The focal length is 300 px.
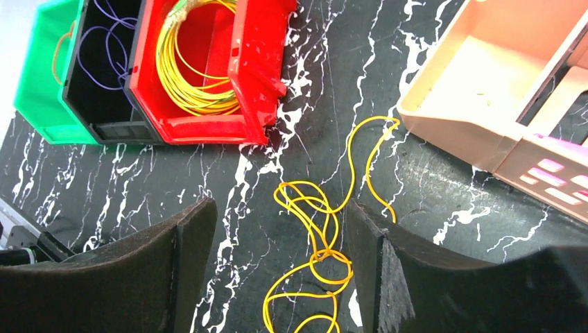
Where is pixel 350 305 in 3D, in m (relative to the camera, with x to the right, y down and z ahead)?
(0.042, 0.103, 0.226)

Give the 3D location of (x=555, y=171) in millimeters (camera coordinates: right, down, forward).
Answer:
(118, 1, 135)

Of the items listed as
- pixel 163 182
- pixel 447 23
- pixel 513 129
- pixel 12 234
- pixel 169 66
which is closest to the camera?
pixel 513 129

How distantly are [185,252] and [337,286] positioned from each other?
6.22 inches

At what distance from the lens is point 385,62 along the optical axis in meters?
0.25

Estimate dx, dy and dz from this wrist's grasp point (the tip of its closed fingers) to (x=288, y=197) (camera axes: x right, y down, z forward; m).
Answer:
(0.003, 0.007, 0.117)

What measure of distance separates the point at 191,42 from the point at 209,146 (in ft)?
0.36

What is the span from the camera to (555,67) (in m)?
0.13

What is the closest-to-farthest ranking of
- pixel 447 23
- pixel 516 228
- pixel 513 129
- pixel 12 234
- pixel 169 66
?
pixel 513 129, pixel 516 228, pixel 447 23, pixel 169 66, pixel 12 234

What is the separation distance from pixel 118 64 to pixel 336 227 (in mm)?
331

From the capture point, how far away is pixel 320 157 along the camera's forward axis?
260mm

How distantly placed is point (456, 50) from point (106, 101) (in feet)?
1.21

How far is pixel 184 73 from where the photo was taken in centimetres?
30.1

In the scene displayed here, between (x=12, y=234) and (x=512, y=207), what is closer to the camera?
(x=512, y=207)

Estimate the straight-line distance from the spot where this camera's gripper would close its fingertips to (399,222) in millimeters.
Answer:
113

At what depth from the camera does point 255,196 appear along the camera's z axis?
0.28m

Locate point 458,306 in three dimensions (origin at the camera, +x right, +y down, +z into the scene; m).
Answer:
(0.030, 0.025, 0.054)

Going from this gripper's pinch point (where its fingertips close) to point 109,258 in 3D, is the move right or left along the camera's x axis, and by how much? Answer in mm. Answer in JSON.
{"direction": "left", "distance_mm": 37}

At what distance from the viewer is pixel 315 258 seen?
244 millimetres

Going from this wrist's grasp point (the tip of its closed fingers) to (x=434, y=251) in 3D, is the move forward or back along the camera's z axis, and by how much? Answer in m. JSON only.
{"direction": "back", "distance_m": 0.069}

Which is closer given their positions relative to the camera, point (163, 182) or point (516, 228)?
point (516, 228)

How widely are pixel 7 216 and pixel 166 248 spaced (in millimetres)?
616

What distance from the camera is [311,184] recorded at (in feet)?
0.84

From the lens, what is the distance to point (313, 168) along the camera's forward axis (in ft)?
0.86

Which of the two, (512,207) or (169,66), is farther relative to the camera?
(169,66)

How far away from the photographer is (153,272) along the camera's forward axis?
8.3 centimetres

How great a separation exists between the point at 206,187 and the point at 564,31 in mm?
299
